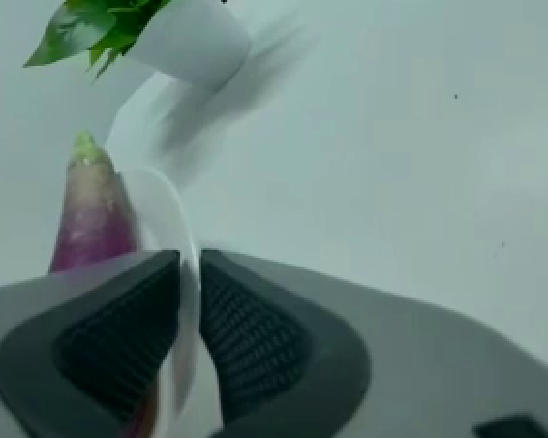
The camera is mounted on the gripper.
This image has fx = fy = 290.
Query: Say how far point [101, 128] is from point [335, 249]. Report lengths in cm. Answer in a sentence.
Result: A string stretched from point [101, 128] to point [335, 249] would measure 153.7 centimetres.
Query: Say how far point [328, 72] is from point [181, 130]. Report lengths in cm. Answer in a sentence.
Result: A string stretched from point [328, 72] to point [181, 130] would measure 18.8 centimetres.
Query: Say how far point [281, 31] is from point [452, 109]. Report lengths in cm. Answer in a sentence.
Result: A string stretched from point [281, 31] to point [452, 109] would measure 16.6 centimetres.
Query: distance from camera to point [281, 31] in cm? Answer in a sentence.
Result: Judging by eye, point [281, 31] is 22.1 centimetres from the camera.
Query: Estimate how far from the lens point [339, 194] is. Report lengths in cm. Answer in a sentence.
Result: The photo places point [339, 194] at a depth of 15.3 centimetres.
Query: What's the z-distance of point [181, 130] from the camera in cm? Answer in a sentence.
Result: The z-distance from the camera to point [181, 130] is 30.2 centimetres.
Query: In this picture, how far from the camera is point [335, 249] in cm? Answer in a sentence.
Result: Relative to the camera, point [335, 249] sits at a depth of 14.7 centimetres.
